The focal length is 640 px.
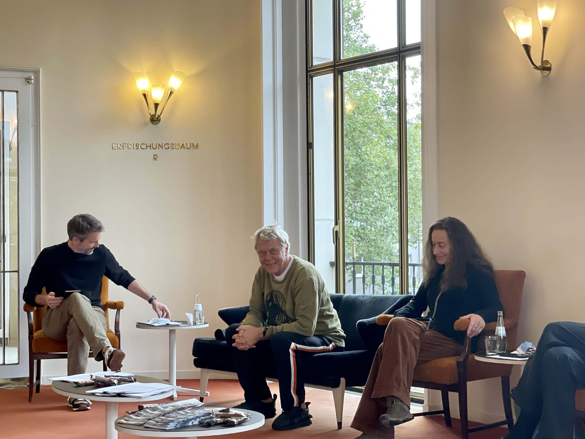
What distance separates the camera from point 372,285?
502cm

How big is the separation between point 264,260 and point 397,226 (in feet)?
4.28

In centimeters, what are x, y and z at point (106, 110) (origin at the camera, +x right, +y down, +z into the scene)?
(-160, -94, 549)

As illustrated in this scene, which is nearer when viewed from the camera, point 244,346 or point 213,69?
point 244,346

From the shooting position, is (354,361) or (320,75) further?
(320,75)

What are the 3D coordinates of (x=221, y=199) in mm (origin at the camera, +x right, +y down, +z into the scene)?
(-624, -176, 5578)

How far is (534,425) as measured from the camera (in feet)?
9.48

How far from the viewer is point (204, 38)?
18.5 ft

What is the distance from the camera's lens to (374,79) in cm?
505

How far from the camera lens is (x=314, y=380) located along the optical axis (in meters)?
3.73

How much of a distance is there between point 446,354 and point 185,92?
332 centimetres

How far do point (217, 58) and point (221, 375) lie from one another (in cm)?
276

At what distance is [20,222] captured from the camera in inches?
208

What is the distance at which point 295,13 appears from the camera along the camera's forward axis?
220 inches

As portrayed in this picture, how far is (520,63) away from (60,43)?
375cm

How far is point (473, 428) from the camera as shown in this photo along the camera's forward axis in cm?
357

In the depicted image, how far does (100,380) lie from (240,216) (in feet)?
9.43

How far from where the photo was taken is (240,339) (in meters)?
3.85

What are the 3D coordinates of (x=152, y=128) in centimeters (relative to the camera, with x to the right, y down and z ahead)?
(-122, -79, 555)

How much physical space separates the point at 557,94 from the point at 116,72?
362cm

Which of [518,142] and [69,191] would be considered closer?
[518,142]
